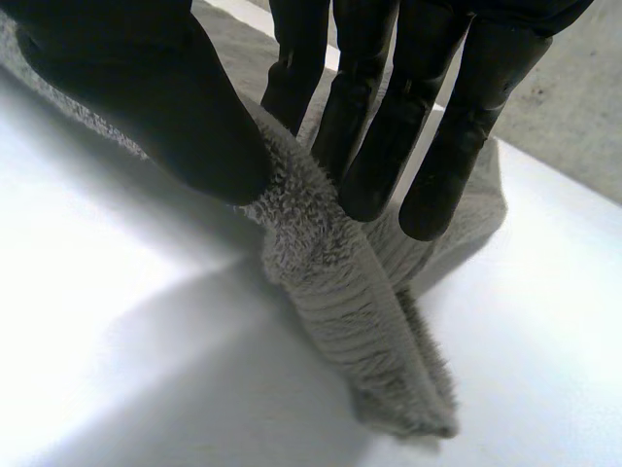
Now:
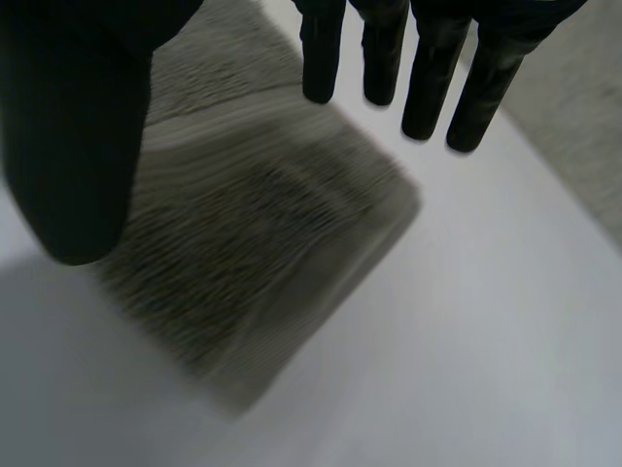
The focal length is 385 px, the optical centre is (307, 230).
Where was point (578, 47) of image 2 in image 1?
out of view
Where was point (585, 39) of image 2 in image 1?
out of view
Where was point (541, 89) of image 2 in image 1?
out of view
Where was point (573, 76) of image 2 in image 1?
out of view
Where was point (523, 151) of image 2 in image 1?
out of view
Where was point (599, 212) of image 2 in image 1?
out of view
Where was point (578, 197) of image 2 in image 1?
out of view
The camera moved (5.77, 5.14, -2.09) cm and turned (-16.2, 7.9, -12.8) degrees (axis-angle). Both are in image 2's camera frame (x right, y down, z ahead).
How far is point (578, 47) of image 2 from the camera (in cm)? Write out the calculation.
Same point in image 1: out of view, so can't triangulate
Estimated depth: about 47.9 cm
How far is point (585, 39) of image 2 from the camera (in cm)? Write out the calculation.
Same point in image 1: out of view, so can't triangulate
Estimated depth: about 47.2 cm
